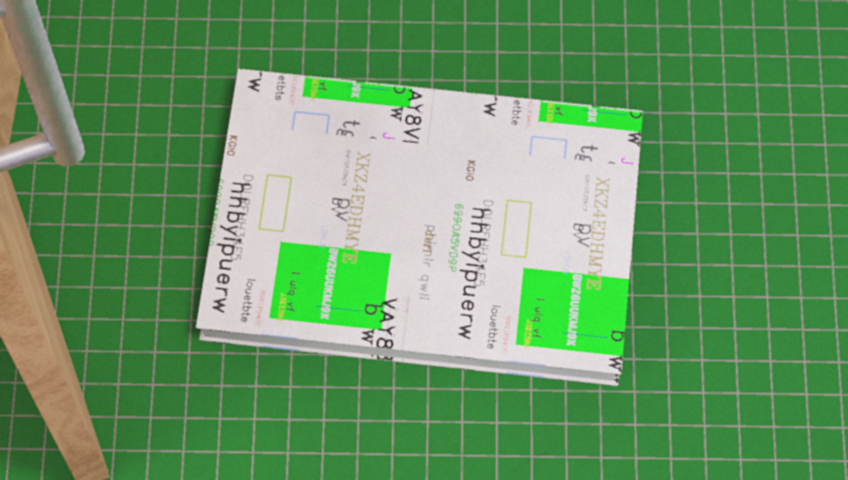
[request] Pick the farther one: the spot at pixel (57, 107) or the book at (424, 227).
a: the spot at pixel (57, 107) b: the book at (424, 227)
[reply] b: the book at (424, 227)
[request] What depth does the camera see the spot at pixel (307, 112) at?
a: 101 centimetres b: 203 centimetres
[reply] a: 101 centimetres
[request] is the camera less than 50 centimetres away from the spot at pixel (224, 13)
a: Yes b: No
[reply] b: No
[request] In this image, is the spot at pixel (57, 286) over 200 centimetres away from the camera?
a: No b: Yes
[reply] a: No
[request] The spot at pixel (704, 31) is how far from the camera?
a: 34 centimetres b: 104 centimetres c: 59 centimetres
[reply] b: 104 centimetres
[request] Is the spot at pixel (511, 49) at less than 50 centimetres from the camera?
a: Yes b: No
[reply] b: No
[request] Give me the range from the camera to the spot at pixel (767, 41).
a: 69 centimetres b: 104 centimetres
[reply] b: 104 centimetres
